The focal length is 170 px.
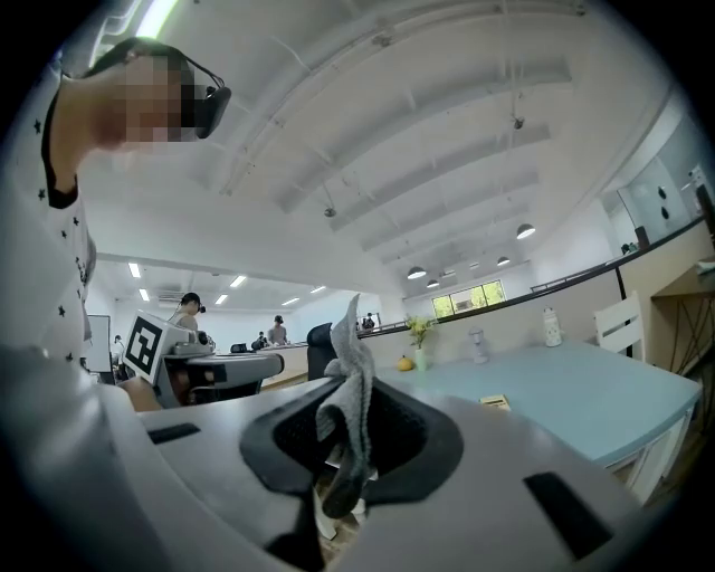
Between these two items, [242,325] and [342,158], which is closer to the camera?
[342,158]

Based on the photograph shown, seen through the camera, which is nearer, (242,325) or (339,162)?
(339,162)

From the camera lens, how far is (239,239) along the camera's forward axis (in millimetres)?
2190

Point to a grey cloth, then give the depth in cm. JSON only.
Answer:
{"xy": [349, 384], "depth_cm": 8.2}

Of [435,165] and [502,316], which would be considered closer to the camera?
[502,316]

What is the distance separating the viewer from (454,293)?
5.49 m

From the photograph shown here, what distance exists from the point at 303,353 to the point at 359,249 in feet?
12.41

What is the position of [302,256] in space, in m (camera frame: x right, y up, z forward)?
(-1.091, 0.685, 3.154)

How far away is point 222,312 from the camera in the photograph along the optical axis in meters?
4.55

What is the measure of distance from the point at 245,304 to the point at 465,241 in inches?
309.86

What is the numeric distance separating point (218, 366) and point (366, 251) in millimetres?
5134

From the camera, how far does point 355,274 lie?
4478 millimetres

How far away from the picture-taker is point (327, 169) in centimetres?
235.5

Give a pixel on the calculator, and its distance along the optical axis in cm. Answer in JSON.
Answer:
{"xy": [494, 401], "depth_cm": 34.4}

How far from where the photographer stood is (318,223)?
12.011 feet

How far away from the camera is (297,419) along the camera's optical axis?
57mm

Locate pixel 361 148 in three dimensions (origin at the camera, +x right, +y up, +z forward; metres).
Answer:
(0.048, 2.153, 2.079)

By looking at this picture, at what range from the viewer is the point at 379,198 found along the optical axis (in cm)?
342.1

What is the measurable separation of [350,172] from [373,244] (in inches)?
94.11
